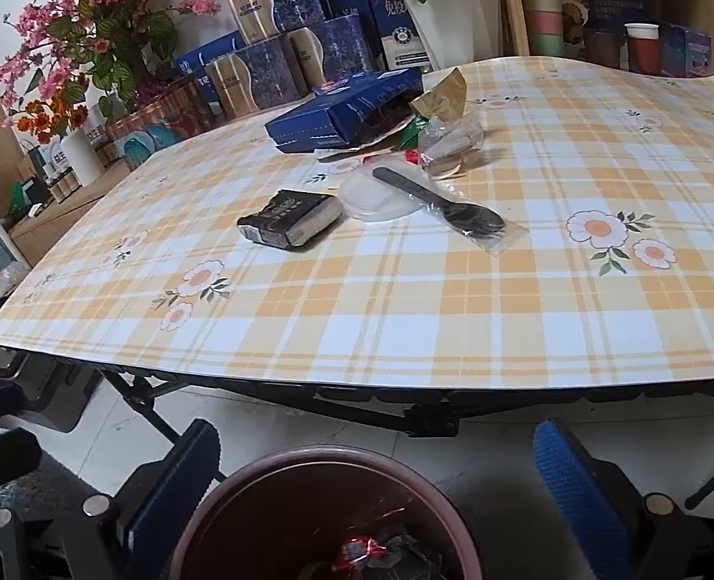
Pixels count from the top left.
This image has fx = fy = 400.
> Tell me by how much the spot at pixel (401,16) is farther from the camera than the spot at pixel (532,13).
About 9.7 in
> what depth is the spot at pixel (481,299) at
About 7.3 in
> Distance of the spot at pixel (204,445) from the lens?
About 3.9 in
